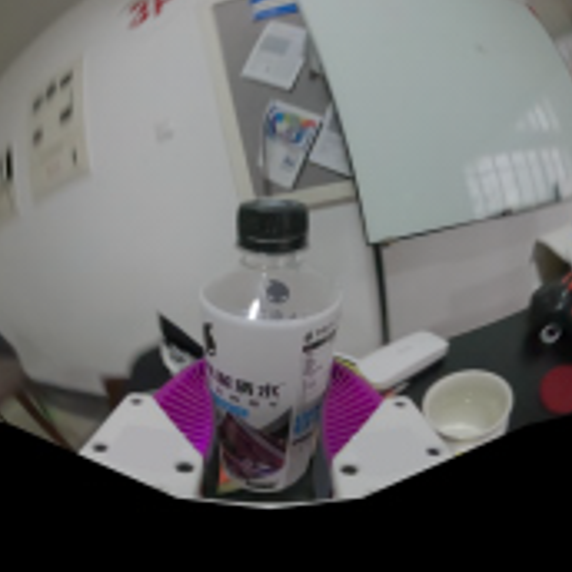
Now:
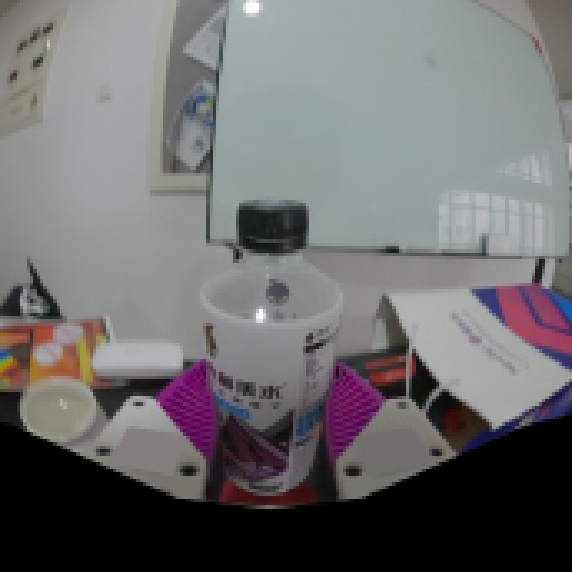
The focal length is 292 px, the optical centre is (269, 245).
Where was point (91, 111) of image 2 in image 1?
[152, 151]
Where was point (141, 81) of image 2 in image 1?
[203, 111]
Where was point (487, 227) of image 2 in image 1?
[555, 179]
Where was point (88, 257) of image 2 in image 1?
[183, 303]
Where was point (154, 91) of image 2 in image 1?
[224, 118]
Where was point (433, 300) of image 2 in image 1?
[562, 236]
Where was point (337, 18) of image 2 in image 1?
[403, 22]
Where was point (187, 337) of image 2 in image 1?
hidden
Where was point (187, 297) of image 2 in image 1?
hidden
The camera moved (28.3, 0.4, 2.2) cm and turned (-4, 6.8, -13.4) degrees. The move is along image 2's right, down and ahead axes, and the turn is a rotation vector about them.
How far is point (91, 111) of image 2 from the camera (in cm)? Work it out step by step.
Same point in image 1: (152, 151)
Lens distortion: too large to triangulate
Depth by eye ≈ 101.4 cm
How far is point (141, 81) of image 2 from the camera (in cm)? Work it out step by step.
Same point in image 1: (203, 111)
Lens distortion: too large to triangulate
Depth by eye ≈ 97.8 cm
